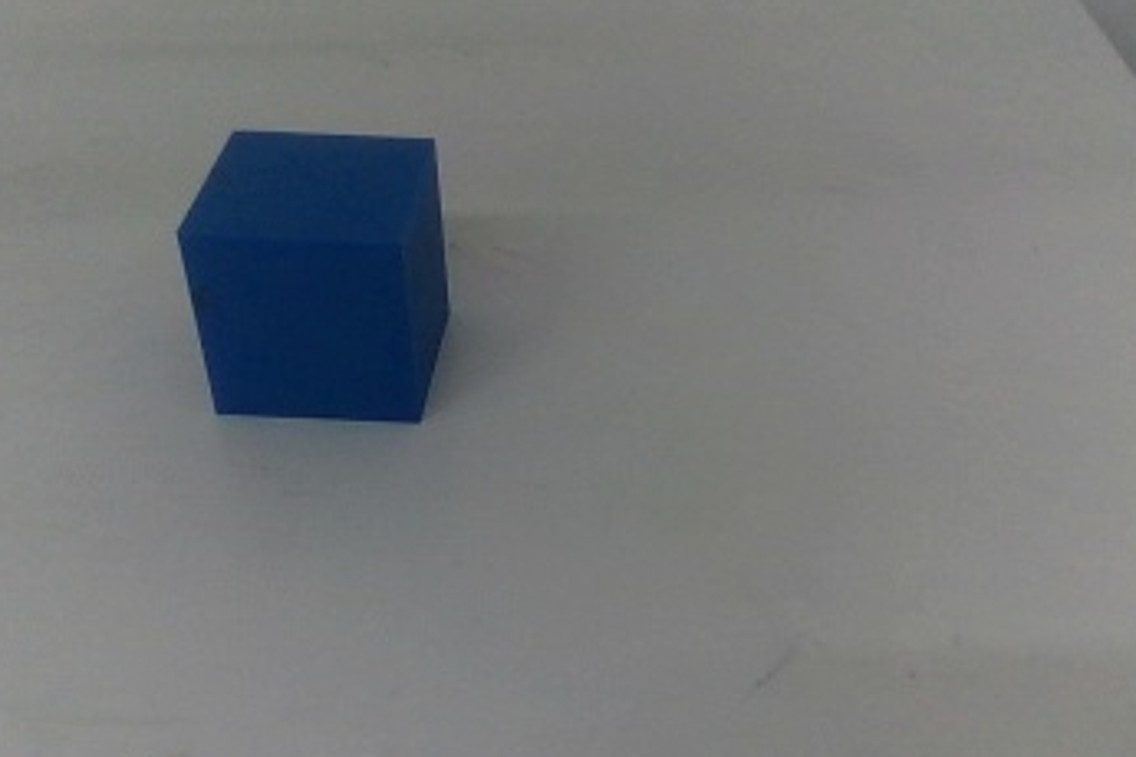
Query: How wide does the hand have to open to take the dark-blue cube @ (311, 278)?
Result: The dark-blue cube @ (311, 278): about 6.7 cm.
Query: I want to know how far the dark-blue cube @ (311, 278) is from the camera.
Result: Approximately 34.1 cm.
